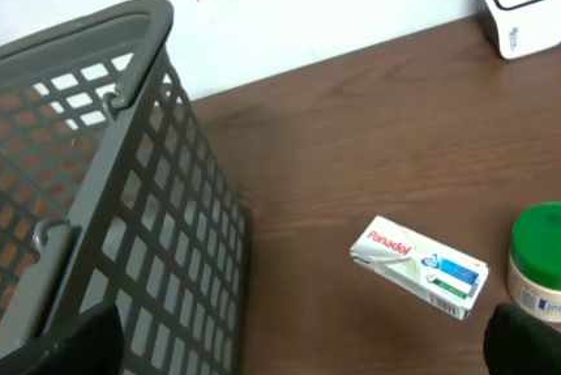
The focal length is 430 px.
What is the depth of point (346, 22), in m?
0.678
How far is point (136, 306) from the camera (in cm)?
24.5
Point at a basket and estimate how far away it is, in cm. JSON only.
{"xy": [47, 149], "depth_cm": 45.2}
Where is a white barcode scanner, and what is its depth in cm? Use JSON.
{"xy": [523, 7], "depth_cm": 54.0}
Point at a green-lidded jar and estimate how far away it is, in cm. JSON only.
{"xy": [560, 246], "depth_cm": 30.7}
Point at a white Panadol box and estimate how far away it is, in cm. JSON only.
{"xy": [427, 267], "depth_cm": 38.7}
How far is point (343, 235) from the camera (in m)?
0.473
